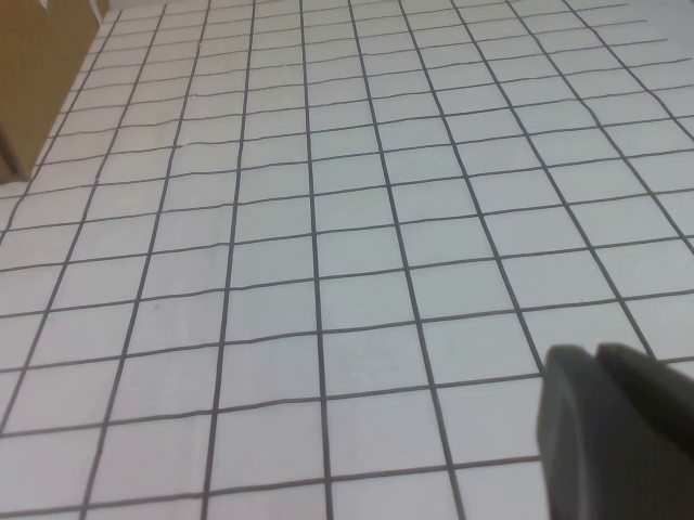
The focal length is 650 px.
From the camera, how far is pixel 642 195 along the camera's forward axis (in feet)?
1.19

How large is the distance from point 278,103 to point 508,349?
285mm

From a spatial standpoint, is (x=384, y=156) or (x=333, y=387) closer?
(x=333, y=387)

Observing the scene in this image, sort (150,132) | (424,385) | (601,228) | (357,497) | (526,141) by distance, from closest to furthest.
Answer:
(357,497)
(424,385)
(601,228)
(526,141)
(150,132)

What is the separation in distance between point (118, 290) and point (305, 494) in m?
0.16

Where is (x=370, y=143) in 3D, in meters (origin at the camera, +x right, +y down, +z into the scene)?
(0.021, -0.083, 0.436)

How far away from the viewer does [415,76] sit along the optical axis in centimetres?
50.5

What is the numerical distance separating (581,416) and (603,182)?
323 millimetres

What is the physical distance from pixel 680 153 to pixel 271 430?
29.2 centimetres

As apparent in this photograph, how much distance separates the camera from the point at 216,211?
1.296ft

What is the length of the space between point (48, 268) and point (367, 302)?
18.4 centimetres

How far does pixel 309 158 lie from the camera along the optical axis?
1.409 feet

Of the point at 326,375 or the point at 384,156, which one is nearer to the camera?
the point at 326,375

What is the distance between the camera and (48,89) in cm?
49.8

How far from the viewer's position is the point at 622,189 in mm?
371

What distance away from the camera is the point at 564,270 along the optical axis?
1.068 ft

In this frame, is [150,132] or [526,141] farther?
[150,132]

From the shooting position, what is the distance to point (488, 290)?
32.0cm

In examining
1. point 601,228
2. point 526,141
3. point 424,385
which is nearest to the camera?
point 424,385

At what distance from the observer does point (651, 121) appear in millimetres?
420

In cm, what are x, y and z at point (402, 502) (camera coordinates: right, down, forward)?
(2.4, 8.6, 24.2)

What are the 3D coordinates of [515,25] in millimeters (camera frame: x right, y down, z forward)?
(149, -204, 555)

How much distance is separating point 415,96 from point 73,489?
34.4 centimetres
